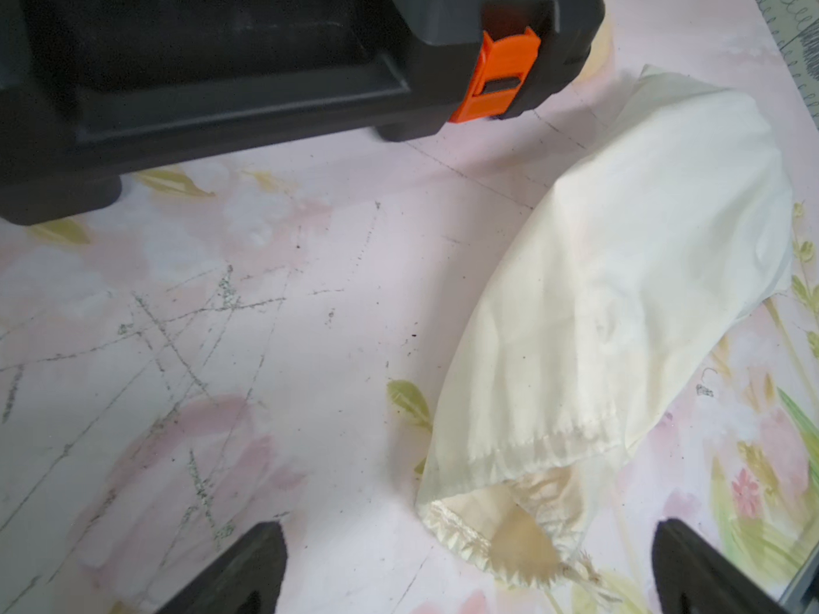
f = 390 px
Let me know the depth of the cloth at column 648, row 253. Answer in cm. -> 20.4 cm
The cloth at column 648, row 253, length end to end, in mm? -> 310 mm
